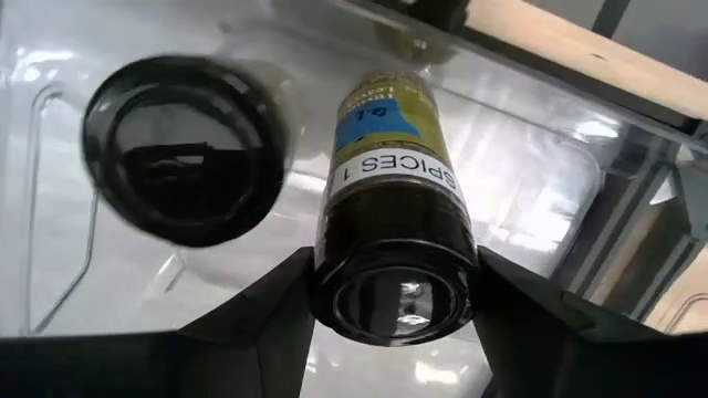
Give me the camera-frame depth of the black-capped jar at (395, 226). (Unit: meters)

0.082 m

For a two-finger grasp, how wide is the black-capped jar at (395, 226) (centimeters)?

3.9 cm

